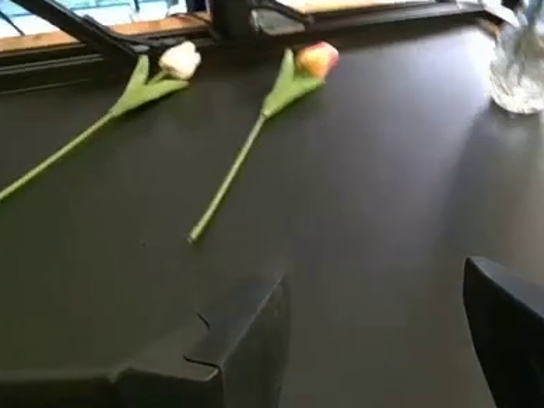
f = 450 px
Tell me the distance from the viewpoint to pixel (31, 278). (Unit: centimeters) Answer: Estimated at 31.7 cm.
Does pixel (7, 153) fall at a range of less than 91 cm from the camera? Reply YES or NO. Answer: YES
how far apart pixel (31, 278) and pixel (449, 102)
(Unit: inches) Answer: Estimated: 15.7 in.
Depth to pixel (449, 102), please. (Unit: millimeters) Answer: It's roughly 456 mm from the lens.
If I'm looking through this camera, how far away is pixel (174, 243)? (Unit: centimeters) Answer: Somewhere near 33.0 cm.
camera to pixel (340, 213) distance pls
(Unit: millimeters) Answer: It's roughly 338 mm from the lens.
